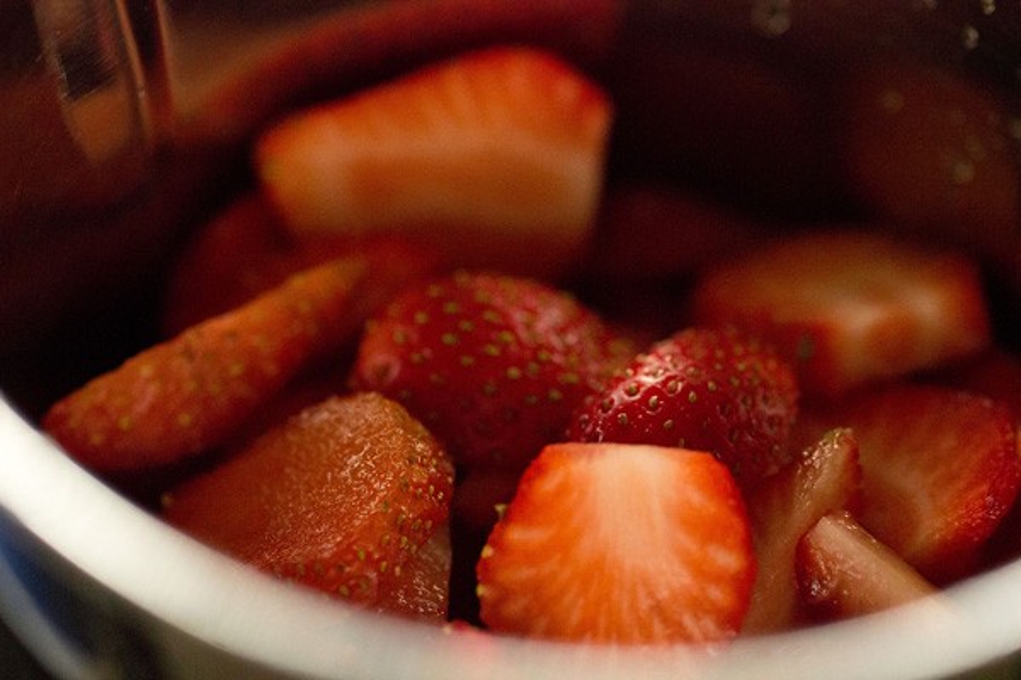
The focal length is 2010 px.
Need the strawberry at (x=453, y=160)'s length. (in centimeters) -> 3.6 centimetres
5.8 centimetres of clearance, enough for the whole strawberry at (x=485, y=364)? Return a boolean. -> true
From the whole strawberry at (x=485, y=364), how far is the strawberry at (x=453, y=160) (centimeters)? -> 3.1 centimetres
